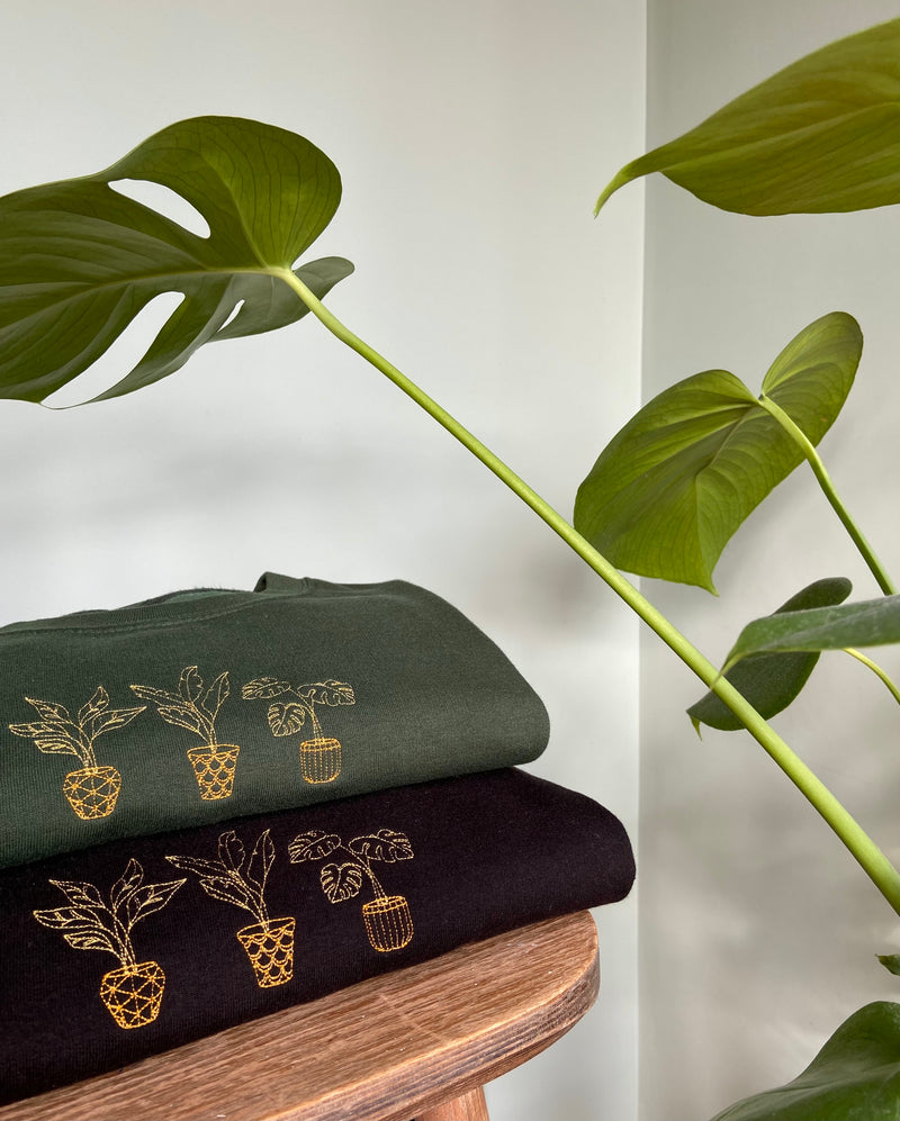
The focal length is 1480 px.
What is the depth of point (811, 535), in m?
0.822
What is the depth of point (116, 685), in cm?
52.3
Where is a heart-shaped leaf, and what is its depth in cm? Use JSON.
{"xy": [712, 455], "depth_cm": 66.4}
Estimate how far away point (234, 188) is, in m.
0.484
